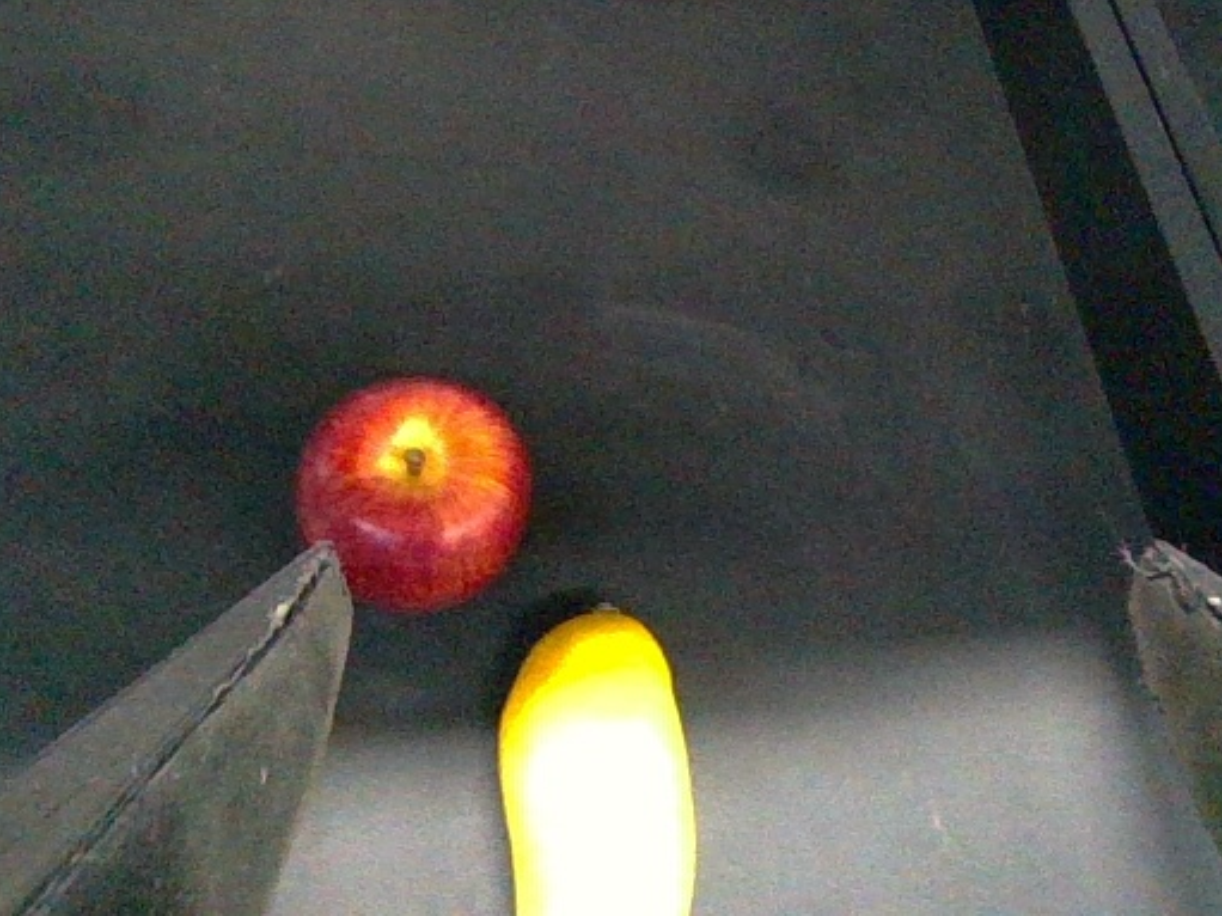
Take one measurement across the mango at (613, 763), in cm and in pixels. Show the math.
Actual span ≈ 5.9 cm
Edges: (499, 775), (687, 756)
Span in pixels = √((687 - 499)² + (775 - 756)²) = 189 px
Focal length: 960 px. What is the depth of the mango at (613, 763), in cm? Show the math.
Depth = focal length × actual span / span in pixels = 960 × 5.9 / 189 = 30.0 cm
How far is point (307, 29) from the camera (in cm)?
47.2
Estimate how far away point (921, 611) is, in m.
0.380
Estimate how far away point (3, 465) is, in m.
0.349
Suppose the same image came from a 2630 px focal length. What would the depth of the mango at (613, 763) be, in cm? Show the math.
Depth = focal length × actual span / span in pixels = 2630 × 5.9 / 189 = 82.1 cm
